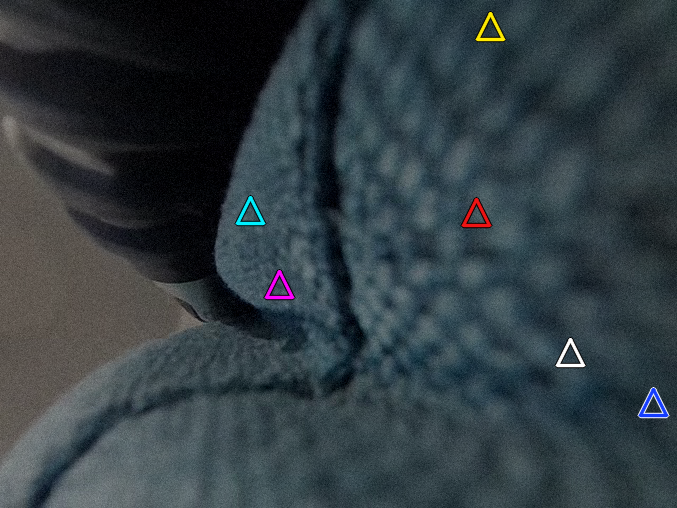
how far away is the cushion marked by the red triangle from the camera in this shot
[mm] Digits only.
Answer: 46
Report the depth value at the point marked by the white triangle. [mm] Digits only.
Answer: 39
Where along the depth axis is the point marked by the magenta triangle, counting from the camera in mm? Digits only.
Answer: 63
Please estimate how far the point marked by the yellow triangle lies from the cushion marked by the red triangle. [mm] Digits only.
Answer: 23
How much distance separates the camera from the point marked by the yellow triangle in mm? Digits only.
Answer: 40
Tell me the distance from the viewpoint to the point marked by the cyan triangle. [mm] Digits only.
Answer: 60
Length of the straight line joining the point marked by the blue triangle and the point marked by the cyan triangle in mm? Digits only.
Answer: 61
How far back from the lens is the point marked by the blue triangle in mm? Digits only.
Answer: 31
